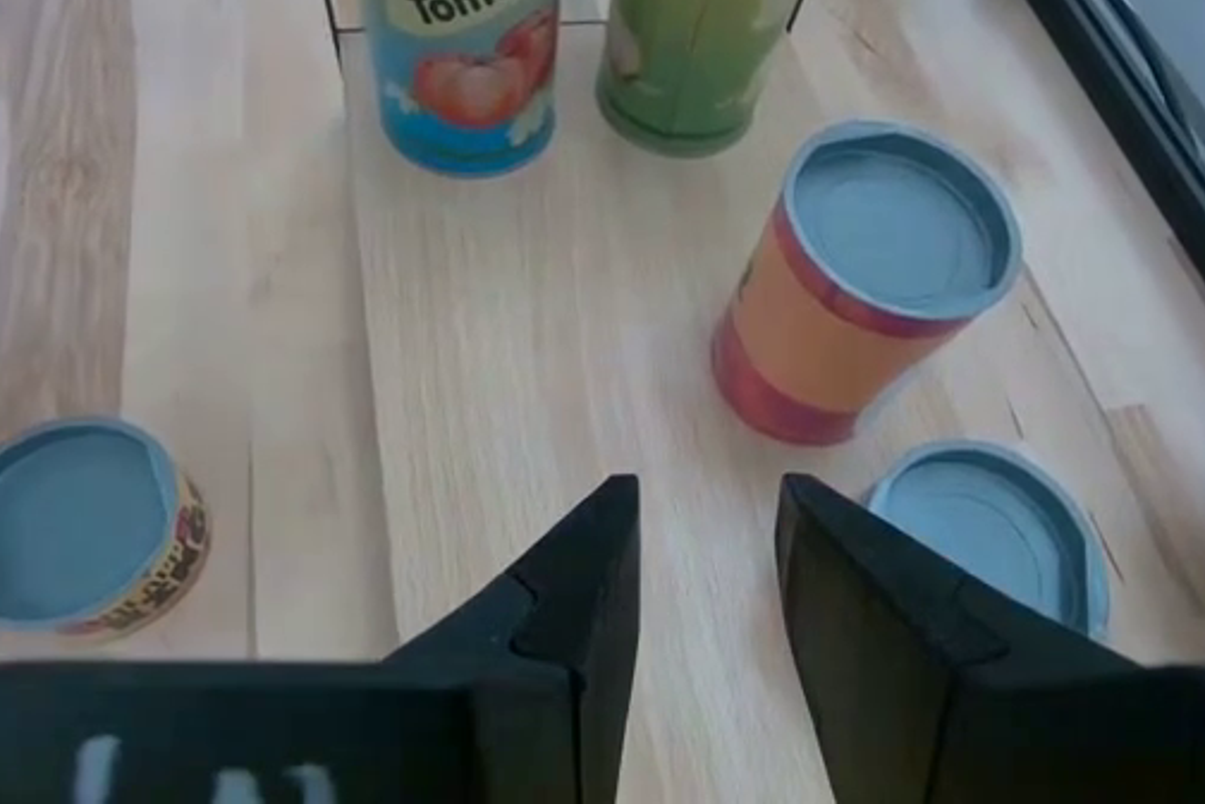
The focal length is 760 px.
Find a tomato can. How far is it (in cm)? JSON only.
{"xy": [457, 51], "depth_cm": 24.0}
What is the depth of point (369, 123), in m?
0.30
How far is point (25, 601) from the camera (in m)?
0.22
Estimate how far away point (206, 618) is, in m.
0.25
